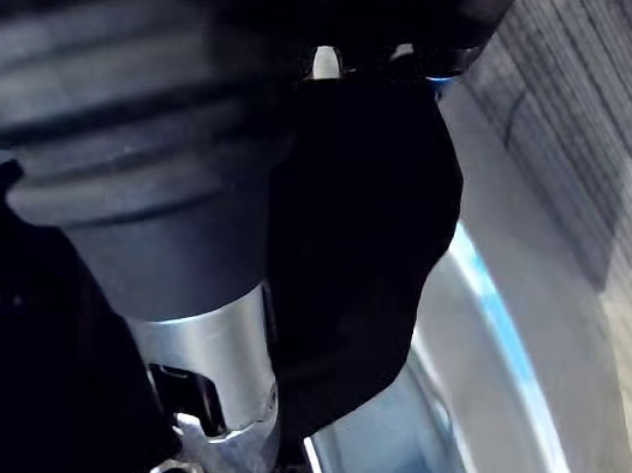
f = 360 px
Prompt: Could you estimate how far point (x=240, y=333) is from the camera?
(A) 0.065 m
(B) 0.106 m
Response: (A) 0.065 m

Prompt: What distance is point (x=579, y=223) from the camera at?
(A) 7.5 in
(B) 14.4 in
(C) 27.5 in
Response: (B) 14.4 in

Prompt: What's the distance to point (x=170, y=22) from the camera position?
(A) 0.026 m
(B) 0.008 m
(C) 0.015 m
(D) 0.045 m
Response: (D) 0.045 m

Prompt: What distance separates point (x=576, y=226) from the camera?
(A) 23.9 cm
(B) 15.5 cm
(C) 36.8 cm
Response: (C) 36.8 cm

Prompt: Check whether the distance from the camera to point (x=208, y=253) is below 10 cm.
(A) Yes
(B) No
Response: (A) Yes

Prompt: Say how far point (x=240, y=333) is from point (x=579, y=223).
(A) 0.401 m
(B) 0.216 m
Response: (A) 0.401 m

